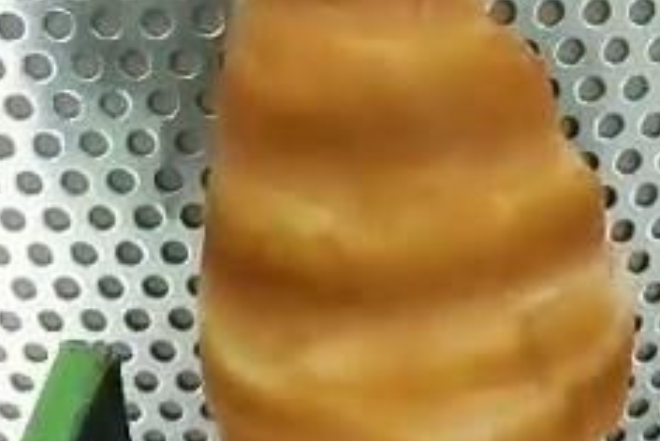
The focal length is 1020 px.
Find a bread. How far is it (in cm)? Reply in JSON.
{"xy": [417, 313], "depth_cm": 13.4}
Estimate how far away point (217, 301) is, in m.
0.14
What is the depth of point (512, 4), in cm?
16.7
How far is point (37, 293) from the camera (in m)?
0.17
